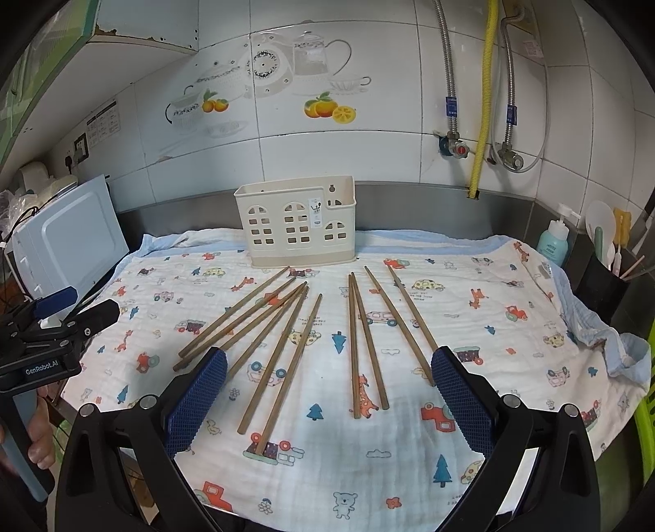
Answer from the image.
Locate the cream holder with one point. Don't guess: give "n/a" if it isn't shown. (299, 223)
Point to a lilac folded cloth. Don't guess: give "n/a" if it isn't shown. n/a
